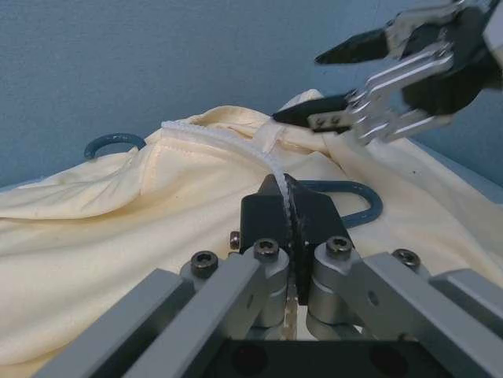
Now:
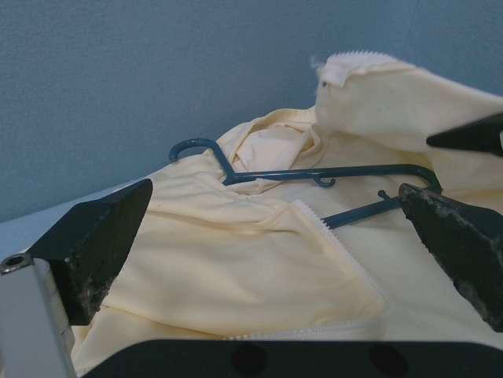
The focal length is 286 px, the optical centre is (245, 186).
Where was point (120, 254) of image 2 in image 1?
on the gripper
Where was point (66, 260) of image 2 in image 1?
on the gripper
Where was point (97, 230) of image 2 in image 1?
on the gripper
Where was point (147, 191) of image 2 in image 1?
on the gripper
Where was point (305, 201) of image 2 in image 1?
hidden
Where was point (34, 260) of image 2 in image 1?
on the gripper
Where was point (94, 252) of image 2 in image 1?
on the gripper
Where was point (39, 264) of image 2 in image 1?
on the gripper
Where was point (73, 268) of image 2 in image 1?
on the gripper
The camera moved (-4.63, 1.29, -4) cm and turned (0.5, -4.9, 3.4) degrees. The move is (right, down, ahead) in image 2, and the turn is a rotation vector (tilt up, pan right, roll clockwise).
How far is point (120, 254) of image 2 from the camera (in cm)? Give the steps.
In image 1: it moves with the camera, so can't triangulate
Estimated depth ≈ 9.3 cm
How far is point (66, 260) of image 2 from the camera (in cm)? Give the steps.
In image 1: it moves with the camera, so can't triangulate
Estimated depth ≈ 6.8 cm
